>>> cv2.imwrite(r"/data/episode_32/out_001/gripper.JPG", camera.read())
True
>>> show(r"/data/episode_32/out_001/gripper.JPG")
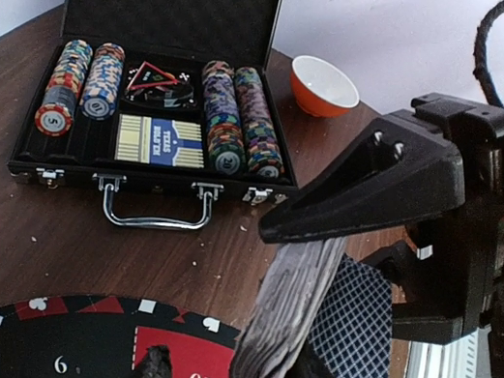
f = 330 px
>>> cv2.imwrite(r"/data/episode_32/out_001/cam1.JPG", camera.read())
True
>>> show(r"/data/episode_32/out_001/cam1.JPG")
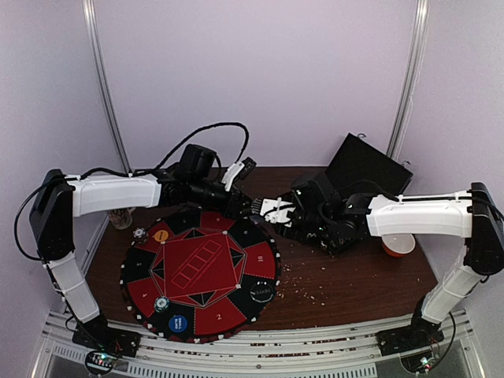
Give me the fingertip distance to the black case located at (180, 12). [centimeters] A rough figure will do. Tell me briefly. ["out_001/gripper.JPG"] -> approx 43 cm
